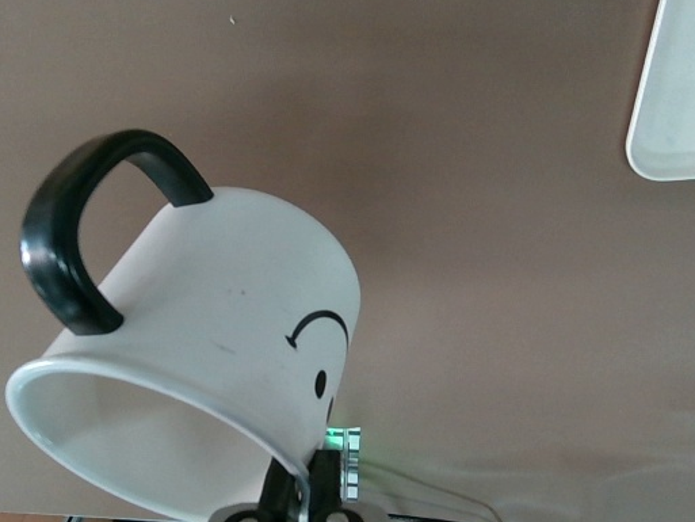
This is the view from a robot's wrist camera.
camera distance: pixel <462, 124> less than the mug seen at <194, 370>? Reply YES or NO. NO
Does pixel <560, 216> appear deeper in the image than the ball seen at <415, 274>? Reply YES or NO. Not in the image
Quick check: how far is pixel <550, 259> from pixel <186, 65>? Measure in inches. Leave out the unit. 13.0
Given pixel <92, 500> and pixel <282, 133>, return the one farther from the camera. pixel <92, 500>
